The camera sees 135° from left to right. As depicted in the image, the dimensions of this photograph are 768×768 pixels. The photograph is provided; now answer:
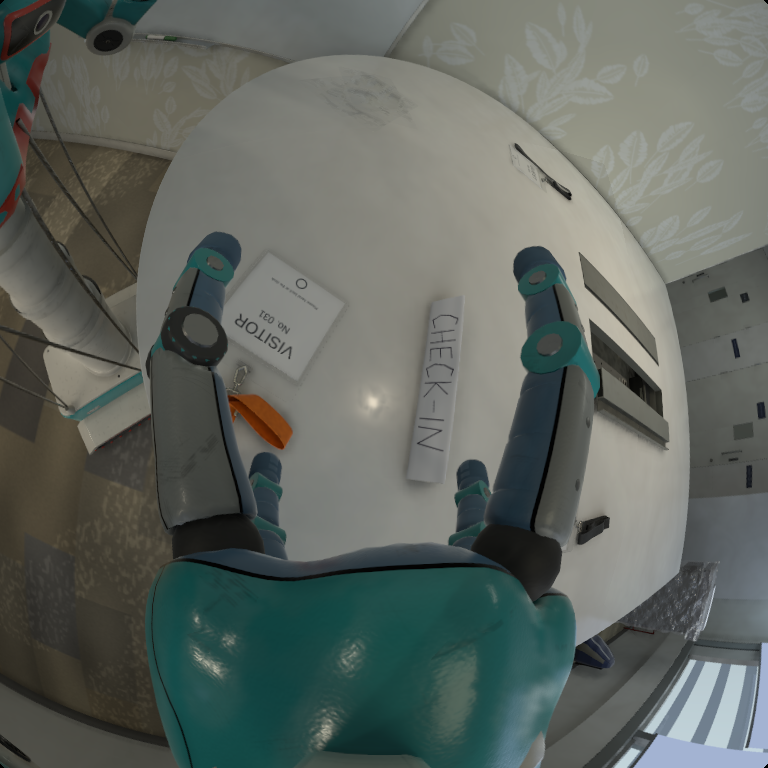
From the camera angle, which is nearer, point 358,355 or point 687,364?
point 358,355

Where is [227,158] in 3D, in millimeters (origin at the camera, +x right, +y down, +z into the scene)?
(-189, -273, 296)

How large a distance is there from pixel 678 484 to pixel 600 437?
0.807 meters

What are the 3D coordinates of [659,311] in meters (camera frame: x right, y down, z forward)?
(1.163, -0.306, 1.006)

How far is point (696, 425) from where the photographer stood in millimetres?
2752

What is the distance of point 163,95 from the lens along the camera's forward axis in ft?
2.365

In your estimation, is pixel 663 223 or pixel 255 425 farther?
pixel 663 223

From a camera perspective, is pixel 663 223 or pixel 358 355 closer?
pixel 358 355

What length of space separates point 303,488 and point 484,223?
47.9cm

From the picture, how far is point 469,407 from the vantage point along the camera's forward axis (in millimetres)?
384

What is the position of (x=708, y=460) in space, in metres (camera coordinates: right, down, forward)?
(3.953, 0.932, 2.476)

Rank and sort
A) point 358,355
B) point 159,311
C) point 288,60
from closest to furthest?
point 159,311
point 358,355
point 288,60

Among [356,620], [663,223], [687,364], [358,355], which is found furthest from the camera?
[687,364]

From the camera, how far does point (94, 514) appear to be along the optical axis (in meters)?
0.749

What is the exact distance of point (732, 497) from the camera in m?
1.774

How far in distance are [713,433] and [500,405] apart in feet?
14.625

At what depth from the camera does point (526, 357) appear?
6.5cm

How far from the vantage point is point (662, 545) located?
2.297 ft

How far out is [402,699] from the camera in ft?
0.065

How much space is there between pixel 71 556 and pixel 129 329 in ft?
2.838

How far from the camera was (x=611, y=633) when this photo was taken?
2.027 metres

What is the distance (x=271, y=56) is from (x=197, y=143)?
0.866 m

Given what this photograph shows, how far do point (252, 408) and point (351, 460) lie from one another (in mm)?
107
